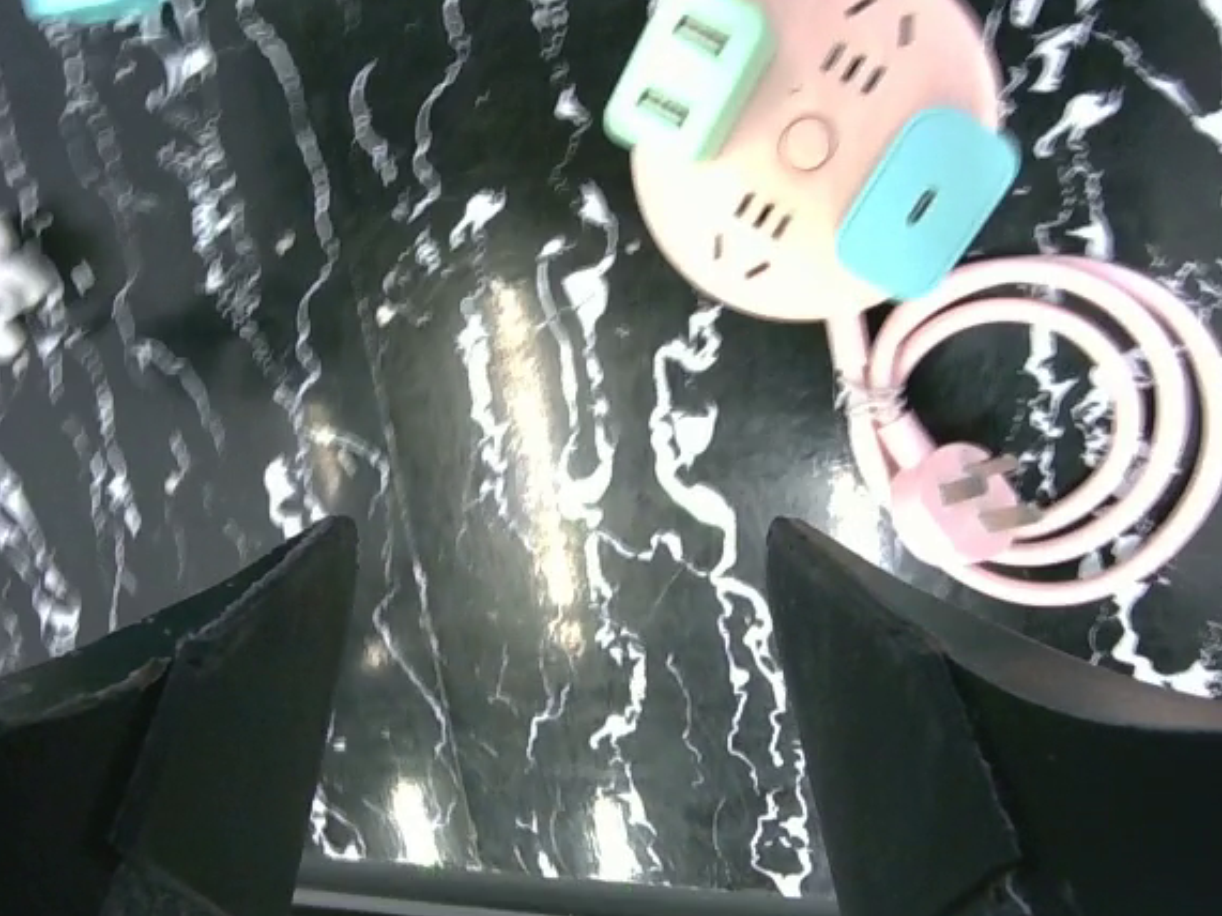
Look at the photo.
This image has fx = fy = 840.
**Would you need to add to the round pink power strip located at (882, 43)'s x-coordinate to reach the centre's x?**
no

**From the middle of the image, which direction, right or left, should a sideways sweep go so that it meets the pink plug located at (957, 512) on its way to the border?**
right

